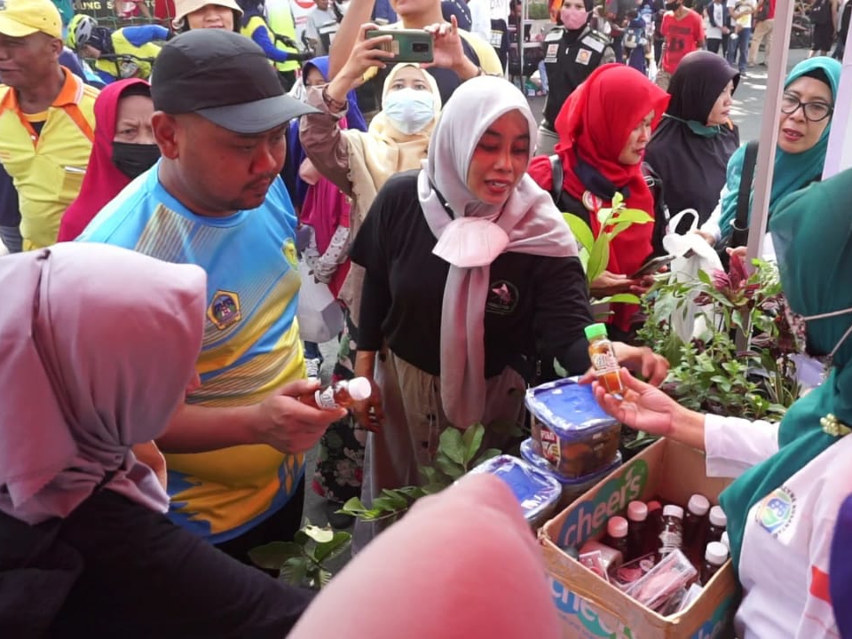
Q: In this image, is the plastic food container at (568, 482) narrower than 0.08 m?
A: no
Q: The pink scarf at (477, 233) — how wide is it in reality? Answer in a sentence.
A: I'd put it at 0.27 m.
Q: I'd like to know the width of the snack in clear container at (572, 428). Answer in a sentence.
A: I'd estimate 0.16 m.
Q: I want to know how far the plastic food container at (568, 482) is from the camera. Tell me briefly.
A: Estimated at 1.31 m.
